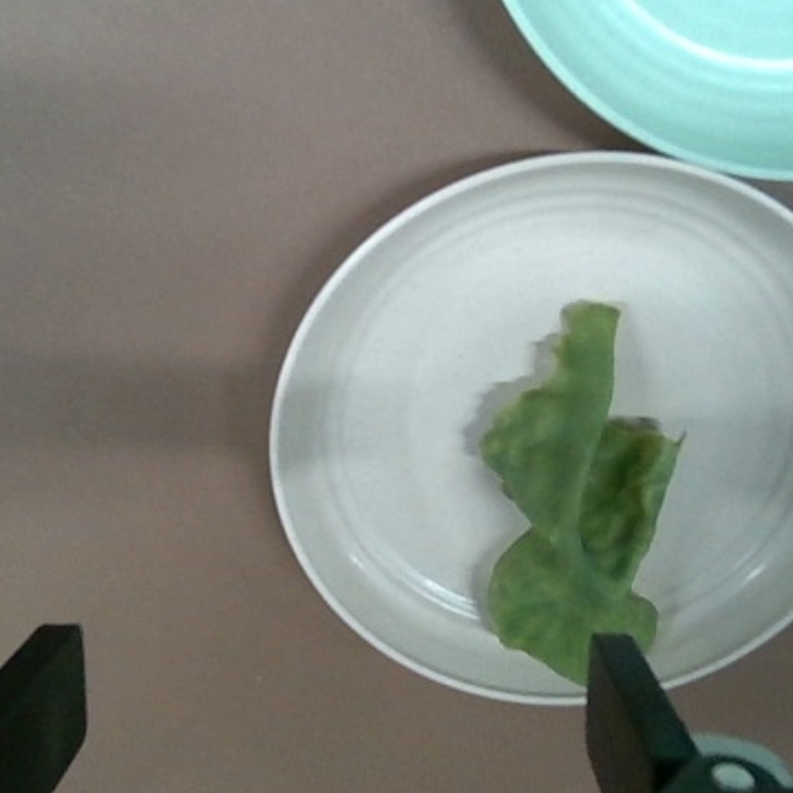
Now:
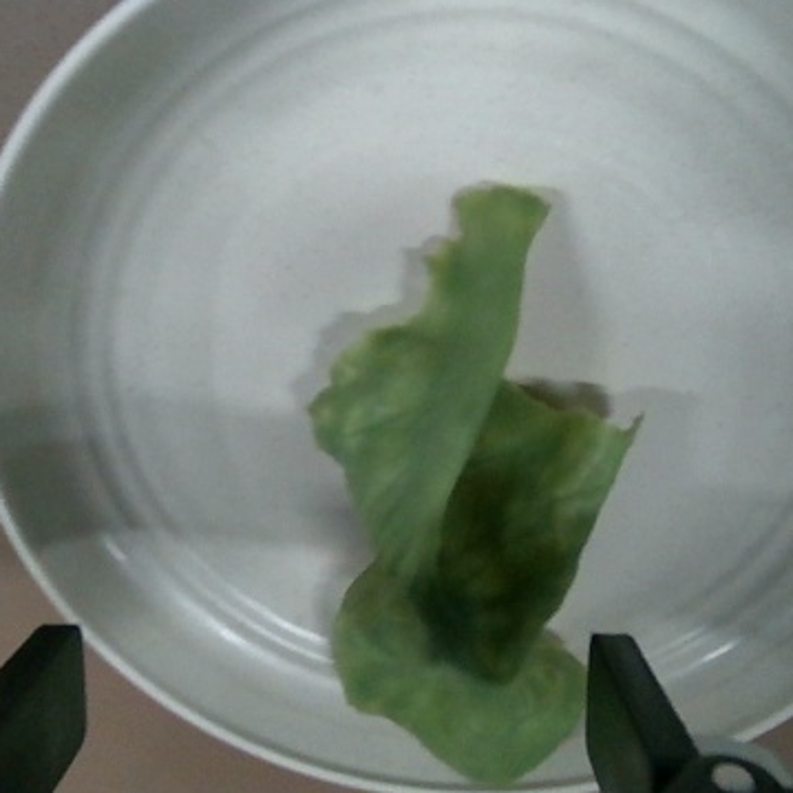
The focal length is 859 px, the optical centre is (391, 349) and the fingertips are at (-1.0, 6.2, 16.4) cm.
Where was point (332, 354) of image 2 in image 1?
[492, 409]
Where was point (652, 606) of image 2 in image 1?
[705, 547]
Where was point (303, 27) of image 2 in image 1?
[476, 220]
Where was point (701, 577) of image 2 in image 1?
[731, 528]
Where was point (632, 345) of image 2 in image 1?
[672, 391]
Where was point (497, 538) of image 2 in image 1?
[606, 509]
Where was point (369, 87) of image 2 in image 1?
[512, 249]
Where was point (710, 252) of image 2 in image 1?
[716, 333]
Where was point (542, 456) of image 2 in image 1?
[629, 460]
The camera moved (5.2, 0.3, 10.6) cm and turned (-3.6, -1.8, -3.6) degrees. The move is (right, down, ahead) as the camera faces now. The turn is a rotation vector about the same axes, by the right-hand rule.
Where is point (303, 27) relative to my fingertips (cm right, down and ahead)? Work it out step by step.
In image 1: (476, 220)
Lens distortion: small
With the camera's turn undone = (476, 220) rotated by (3.6, 1.8, 3.6) degrees = (514, 170)
Parallax in x = 514 − 303 = 211 px
Pixels from centre = 514 − 391 = 123 px
Depth = (focal length × move right − pixels from centre × move ahead) / parallax = (859 × 5.2 − 123 × 10.6) / 211 = (4466.8 − 1303.8) / 211 = 3163 / 211 = 15.0 cm
Right of the camera = (x − centre x) × depth / focal length = (303 − 391) × 15.0 / 859 = -1.5 cm
Down from the camera = (y − centre y) × depth / focal length = (27 − 349) × 15.0 / 859 = -5.6 cm
From the fingertips = (right, down, depth) − fingertips = (-1.5, -5.6, 15.0) − (-1.0, 6.2, 16.4) = (-0.5, -11.8, -1.4) cm
Between the fingers? no
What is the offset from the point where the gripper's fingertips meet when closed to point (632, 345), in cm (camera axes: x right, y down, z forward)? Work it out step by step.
In image 1: (672, 391)
Lens distortion: small
With the camera's turn undone = (672, 391) rotated by (3.6, 1.8, 3.6) degrees = (700, 356)
Parallax in x = 700 − 632 = 68 px
Pixels from centre = 700 − 391 = 309 px
Depth = (focal length × move right − pixels from centre × move ahead) / parallax = (859 × 5.2 − 309 × 10.6) / 68 = (4466.8 − 3275.4) / 68 = 1191.4 / 68 = 17.5 cm
Right of the camera = (x − centre x) × depth / focal length = (632 − 391) × 17.5 / 859 = 4.9 cm
Down from the camera = (y − centre y) × depth / focal length = (345 − 349) × 17.5 / 859 = -0.1 cm
From the fingertips = (right, down, depth) − fingertips = (4.9, -0.1, 17.5) − (-1.0, 6.2, 16.4) = (5.9, -6.3, 1.1) cm
Between the fingers? no
